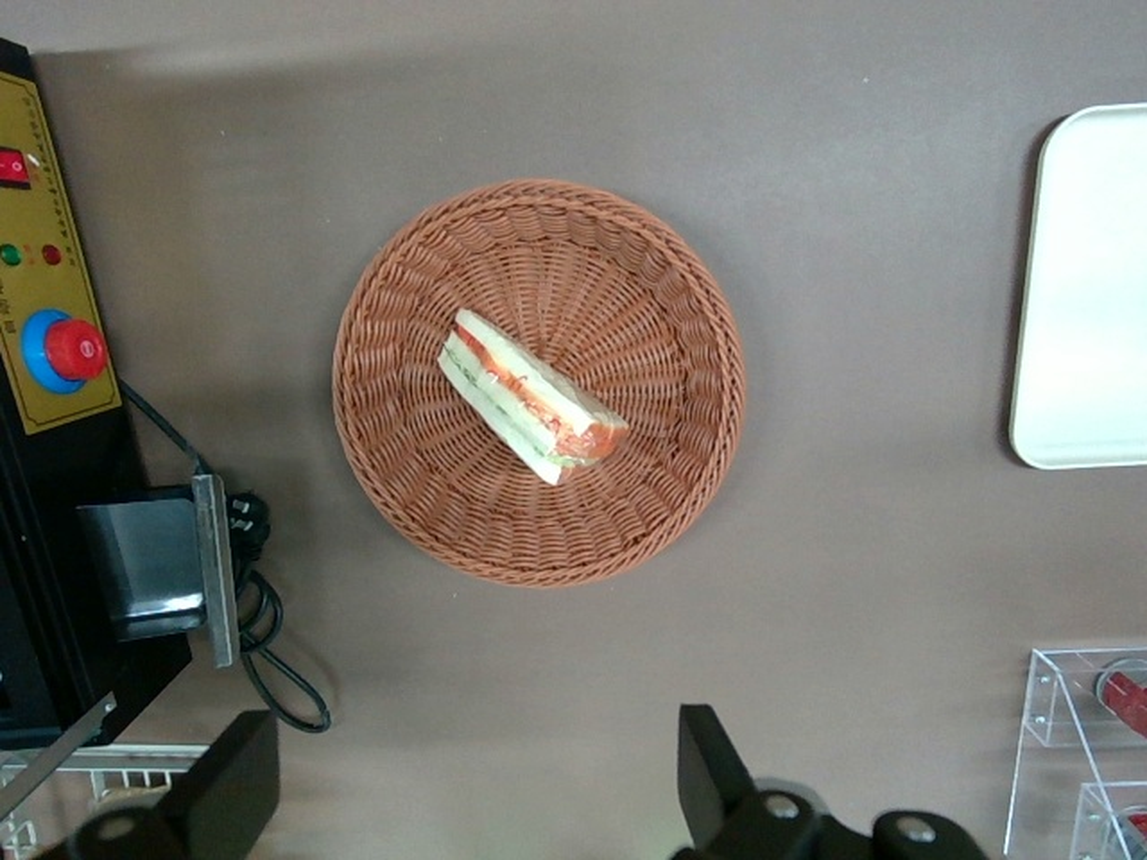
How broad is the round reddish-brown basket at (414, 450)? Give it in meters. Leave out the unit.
0.293
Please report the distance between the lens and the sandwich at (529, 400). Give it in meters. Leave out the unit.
0.446
